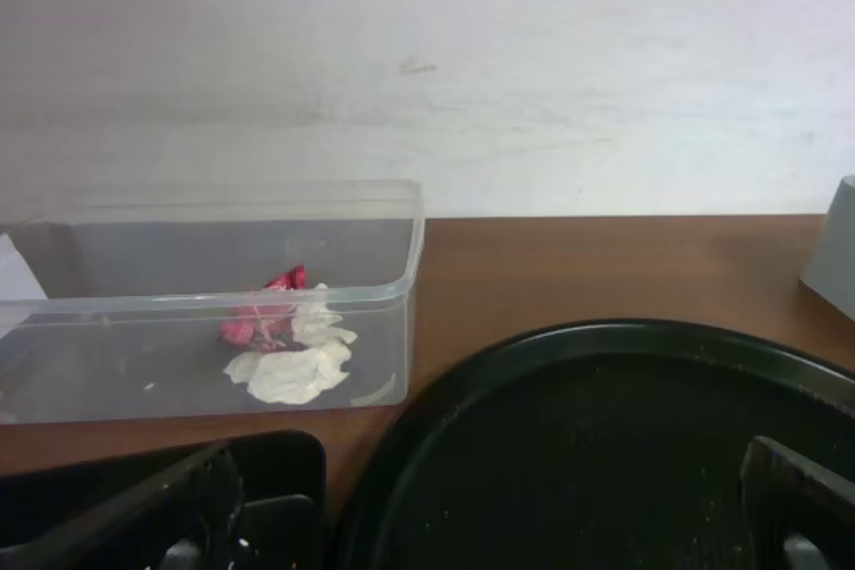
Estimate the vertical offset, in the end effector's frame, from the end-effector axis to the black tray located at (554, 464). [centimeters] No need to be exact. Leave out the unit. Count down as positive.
15

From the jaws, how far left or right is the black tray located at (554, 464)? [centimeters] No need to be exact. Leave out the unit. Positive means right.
4

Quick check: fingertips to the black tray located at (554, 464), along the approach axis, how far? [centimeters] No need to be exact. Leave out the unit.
15

